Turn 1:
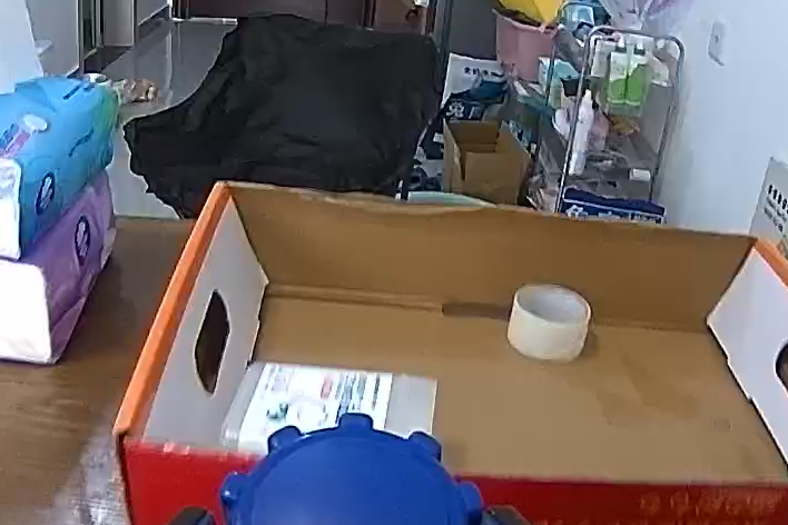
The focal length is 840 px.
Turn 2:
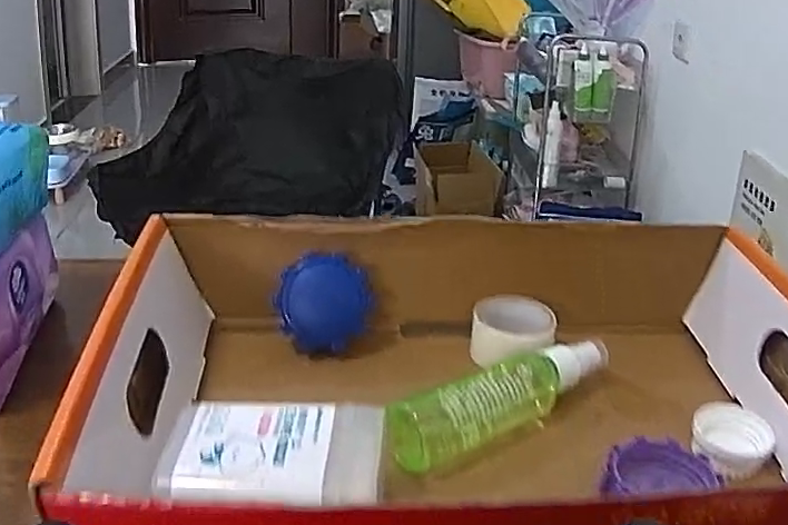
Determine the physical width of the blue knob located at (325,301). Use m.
About 0.054 metres.
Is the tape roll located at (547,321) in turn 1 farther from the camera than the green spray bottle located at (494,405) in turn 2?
Yes.
